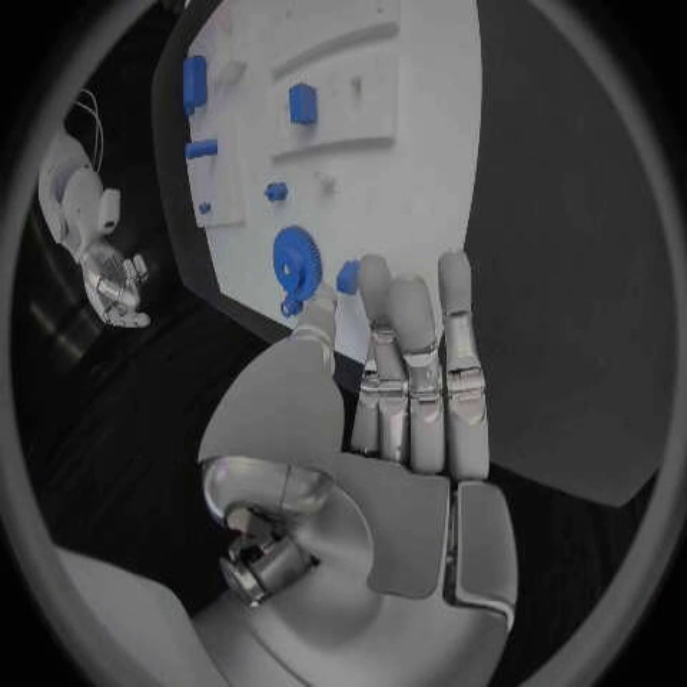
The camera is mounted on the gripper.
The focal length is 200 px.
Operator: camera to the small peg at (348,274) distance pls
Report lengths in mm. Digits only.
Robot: 141
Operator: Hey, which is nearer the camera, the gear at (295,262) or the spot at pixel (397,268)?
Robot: spot at pixel (397,268)
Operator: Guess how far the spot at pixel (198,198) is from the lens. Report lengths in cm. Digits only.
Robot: 21.7
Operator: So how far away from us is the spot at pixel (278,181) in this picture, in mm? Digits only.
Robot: 154
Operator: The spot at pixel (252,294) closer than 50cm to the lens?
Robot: yes
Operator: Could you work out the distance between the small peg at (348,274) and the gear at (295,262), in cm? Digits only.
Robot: 5.5
